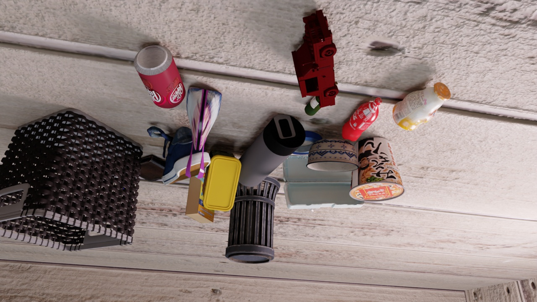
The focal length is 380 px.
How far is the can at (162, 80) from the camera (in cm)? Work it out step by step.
Edges: (146, 46), (176, 106)
Physical span ≈ 11.7 cm
Span in pixels = √((176 − 146)² + (106 − 46)²) = 67 px
Depth = focal length × physical span / span in pixels = 380 × 11.7 / 67 = 66.4 cm
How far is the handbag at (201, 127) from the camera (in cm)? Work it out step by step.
Edges: (204, 89), (190, 177)
Physical span ≈ 17.3 cm
Span in pixels = √((204 − 190)² + (177 − 89)²) = 89 px
Depth = focal length × physical span / span in pixels = 380 × 17.3 / 89 = 73.9 cm
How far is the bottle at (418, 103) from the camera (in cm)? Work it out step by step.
Edges: (394, 121), (449, 89)
Physical span ≈ 11.9 cm
Span in pixels = √((449 − 394)² + (121 − 89)²) = 64 px
Depth = focal length × physical span / span in pixels = 380 × 11.9 / 64 = 70.7 cm
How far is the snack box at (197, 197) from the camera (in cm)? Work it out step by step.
Edges: (202, 179), (197, 221)
Physical span ≈ 12.3 cm
Span in pixels = √((202 − 197)² + (221 − 179)²) = 42 px
Depth = focal length × physical span / span in pixels = 380 × 12.3 / 42 = 111.3 cm
